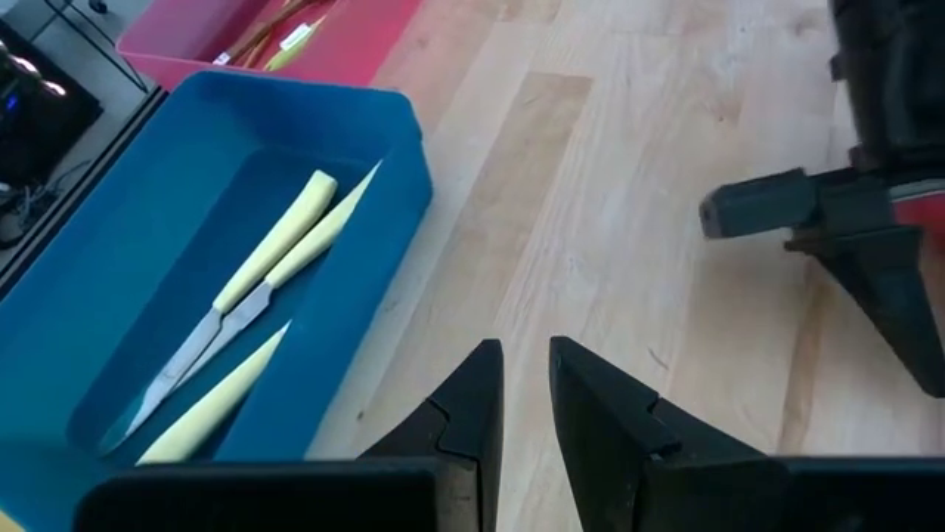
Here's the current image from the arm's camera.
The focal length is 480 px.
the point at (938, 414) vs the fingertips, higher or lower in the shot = lower
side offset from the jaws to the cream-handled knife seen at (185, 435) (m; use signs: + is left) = 0.17
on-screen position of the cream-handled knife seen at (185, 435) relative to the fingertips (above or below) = below
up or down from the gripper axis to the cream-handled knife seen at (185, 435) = down
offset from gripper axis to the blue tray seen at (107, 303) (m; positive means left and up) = (0.25, -0.07)
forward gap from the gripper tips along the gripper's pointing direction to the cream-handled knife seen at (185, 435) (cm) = 11
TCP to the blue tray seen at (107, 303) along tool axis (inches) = 7
